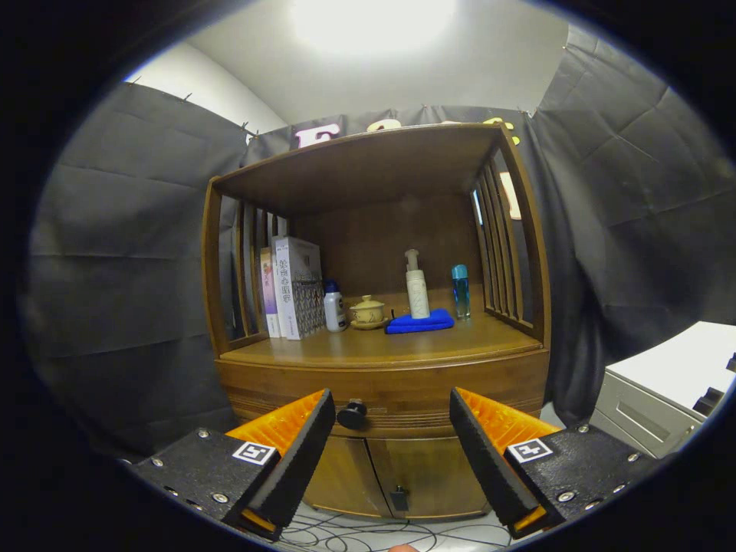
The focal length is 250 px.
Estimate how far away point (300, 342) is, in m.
0.48
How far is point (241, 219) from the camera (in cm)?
46.5
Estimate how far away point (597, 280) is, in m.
0.79
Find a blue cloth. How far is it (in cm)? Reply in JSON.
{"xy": [405, 324], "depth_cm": 50.5}
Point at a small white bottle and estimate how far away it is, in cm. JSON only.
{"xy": [415, 274], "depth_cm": 58.2}
